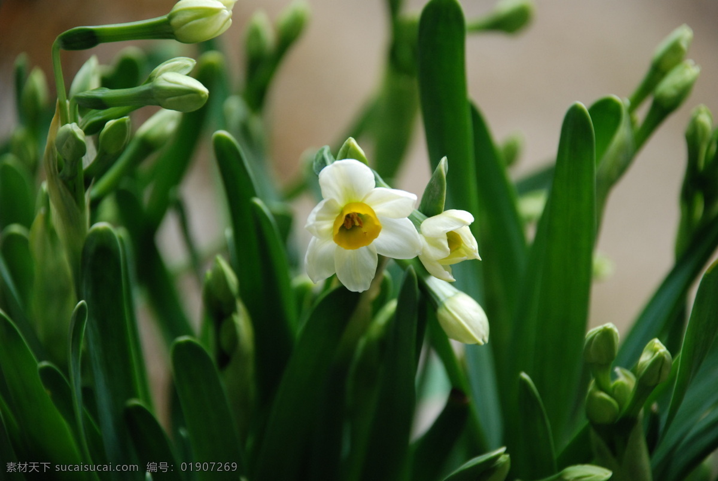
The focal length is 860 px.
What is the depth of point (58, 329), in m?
0.32
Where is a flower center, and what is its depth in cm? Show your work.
Location: (356, 226)
Opposite edges: (337, 244), (373, 208)
Size in pixels = sqrt((373 - 337)^2 + (244 - 208)^2) = 51 px
Actual size ≈ 1.4 cm
Distance from the camera = focal length * actual size / size in pixels = 860 * 1.4 / 51 = 23.6 cm
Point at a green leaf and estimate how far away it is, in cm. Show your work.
Location: (561, 275)
Opposite edges: (556, 438), (578, 103)
Size in pixels = sqrt((578 - 556)^2 + (438 - 103)^2) = 336 px
Actual size ≈ 11.8 cm
Distance from the camera = focal length * actual size / size in pixels = 860 * 11.8 / 336 = 30.2 cm
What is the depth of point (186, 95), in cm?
25.0
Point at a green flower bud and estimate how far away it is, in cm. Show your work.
Location: (459, 313)
Opposite edges: (428, 278), (484, 343)
Size in pixels = sqrt((484 - 428)^2 + (343 - 278)^2) = 86 px
Actual size ≈ 2.5 cm
Distance from the camera = focal length * actual size / size in pixels = 860 * 2.5 / 86 = 25.0 cm
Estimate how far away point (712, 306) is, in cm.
26.6
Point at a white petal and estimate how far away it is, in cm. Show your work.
Location: (391, 202)
Opposite edges: (363, 199), (413, 205)
Size in pixels = sqrt((413 - 363)^2 + (205 - 199)^2) = 50 px
Actual size ≈ 1.3 cm
Distance from the camera = focal length * actual size / size in pixels = 860 * 1.3 / 50 = 22.4 cm
